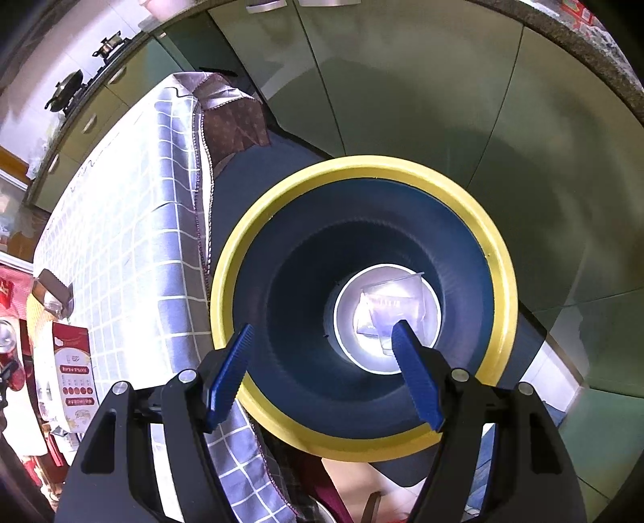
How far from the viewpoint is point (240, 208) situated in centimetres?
102.3

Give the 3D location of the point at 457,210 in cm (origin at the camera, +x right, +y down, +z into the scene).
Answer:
(10.5, -4.2, 16.6)

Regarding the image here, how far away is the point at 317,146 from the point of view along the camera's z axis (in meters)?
0.907

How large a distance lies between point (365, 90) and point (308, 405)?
0.558 m

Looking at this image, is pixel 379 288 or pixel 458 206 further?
pixel 379 288

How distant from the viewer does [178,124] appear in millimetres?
214

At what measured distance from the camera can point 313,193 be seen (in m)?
0.207

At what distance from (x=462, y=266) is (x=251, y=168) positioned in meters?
1.075

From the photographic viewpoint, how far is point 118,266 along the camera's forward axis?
17.3cm

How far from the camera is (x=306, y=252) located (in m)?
0.247

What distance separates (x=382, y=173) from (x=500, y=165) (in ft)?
1.035

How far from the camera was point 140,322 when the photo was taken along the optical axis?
15.0 cm

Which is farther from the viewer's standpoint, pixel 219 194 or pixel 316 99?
pixel 219 194

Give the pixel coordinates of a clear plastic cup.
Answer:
(392,306)

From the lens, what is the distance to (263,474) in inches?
5.42

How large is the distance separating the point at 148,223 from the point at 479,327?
0.281 meters

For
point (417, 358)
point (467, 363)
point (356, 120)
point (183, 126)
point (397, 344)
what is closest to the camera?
point (417, 358)

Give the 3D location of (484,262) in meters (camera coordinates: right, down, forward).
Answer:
(0.125, -0.002, 0.159)
